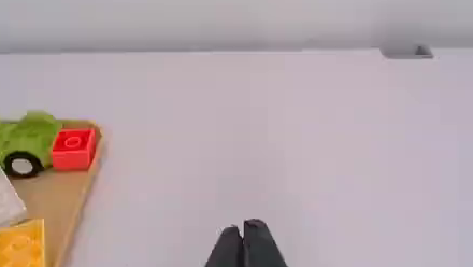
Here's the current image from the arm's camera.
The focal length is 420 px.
- Ignoring horizontal offset, is the yellow block at column 18, row 256 down or up from the red block at column 73, row 148 in the frame?
[1] up
[2] down
- 2
- Is the yellow block at column 18, row 256 right of the claw?
[1] No
[2] Yes
- 1
- Is the gripper's fingertip position past the yellow block at column 18, row 256 after moving 7.1 centimetres forward?
[1] Yes
[2] No
- 2
- If we want the gripper closer to the red block at column 73, row 148, do we nudge it right or left?
[1] left
[2] right
- 1
